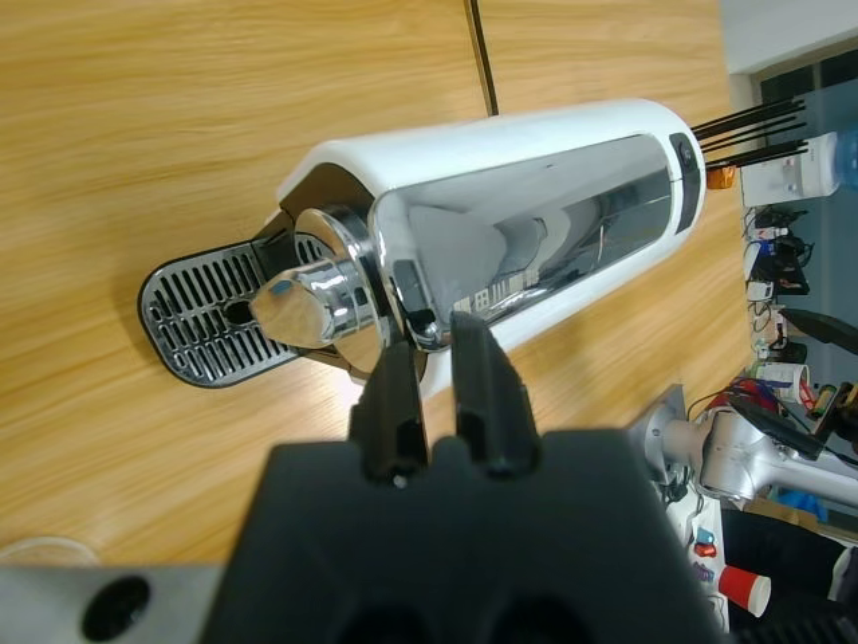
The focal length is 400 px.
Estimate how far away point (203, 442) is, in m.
0.280
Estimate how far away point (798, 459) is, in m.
0.485
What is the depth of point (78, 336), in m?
0.236
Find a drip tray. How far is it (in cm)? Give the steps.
Location: (204, 332)
Edges: (184, 258), (239, 381)
Size in pixels = sqrt((239 - 184)^2 + (381 - 258)^2) = 135 px
Physical size ≈ 8.3 cm
Distance from the camera = focal length * physical size / size in pixels = 400 * 8.3 / 135 = 24.6 cm
